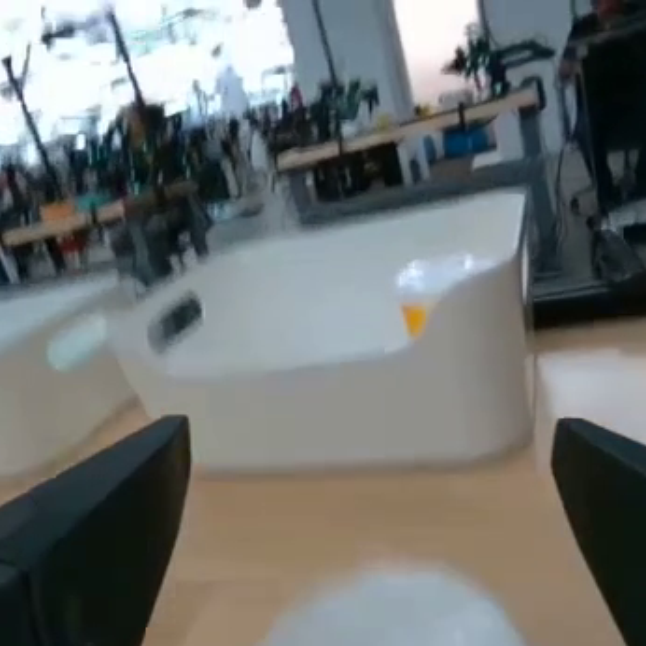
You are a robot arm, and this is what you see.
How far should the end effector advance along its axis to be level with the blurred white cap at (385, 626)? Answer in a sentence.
For the fingertips to be even with the blurred white cap at (385, 626), the arm must advance 4.7cm.
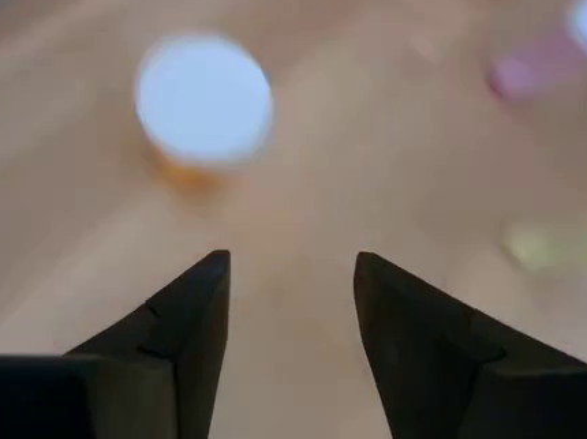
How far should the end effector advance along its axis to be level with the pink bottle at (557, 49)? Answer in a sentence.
For the fingertips to be even with the pink bottle at (557, 49), the arm must advance 12.7cm.
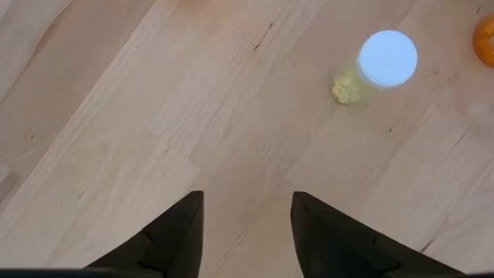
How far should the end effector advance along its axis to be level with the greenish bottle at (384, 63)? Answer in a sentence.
For the fingertips to be even with the greenish bottle at (384, 63), the arm must advance 5.9cm.
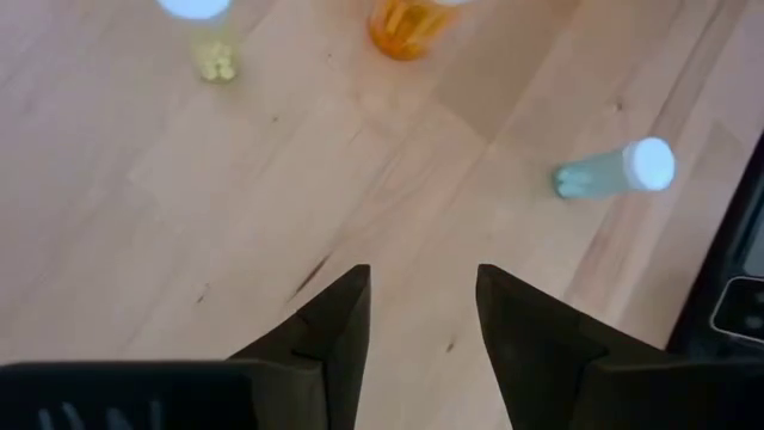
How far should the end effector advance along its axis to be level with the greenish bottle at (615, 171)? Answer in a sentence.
For the fingertips to be even with the greenish bottle at (615, 171), the arm must advance 9.9cm.
